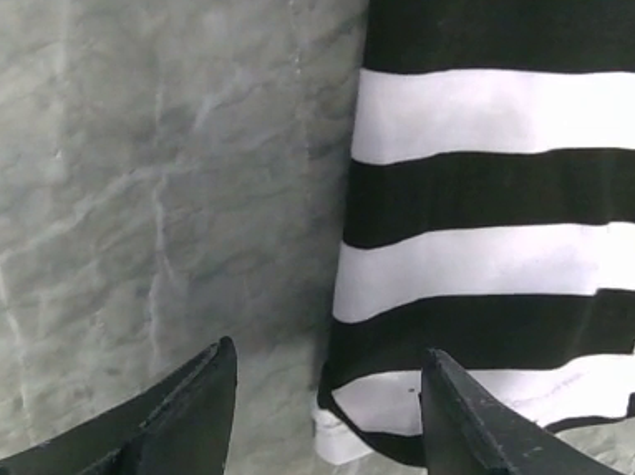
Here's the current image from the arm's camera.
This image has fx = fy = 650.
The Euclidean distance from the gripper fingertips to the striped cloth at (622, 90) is 94 millimetres.
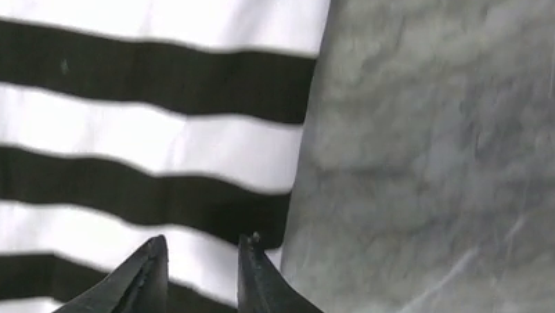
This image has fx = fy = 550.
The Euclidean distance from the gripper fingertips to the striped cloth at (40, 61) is 74 millimetres.
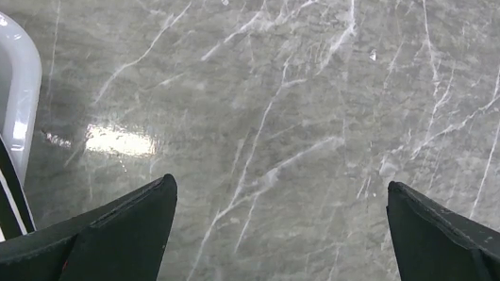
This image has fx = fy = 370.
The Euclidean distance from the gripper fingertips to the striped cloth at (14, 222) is 145 millimetres.
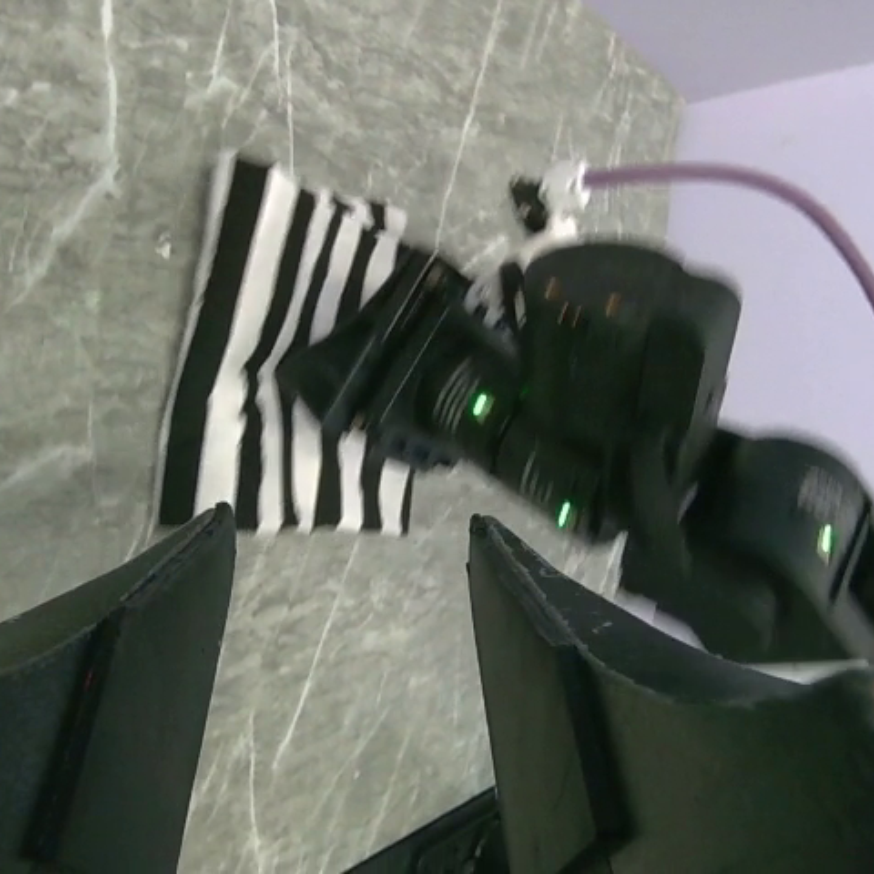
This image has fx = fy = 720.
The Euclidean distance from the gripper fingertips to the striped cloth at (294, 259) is 286 millimetres.
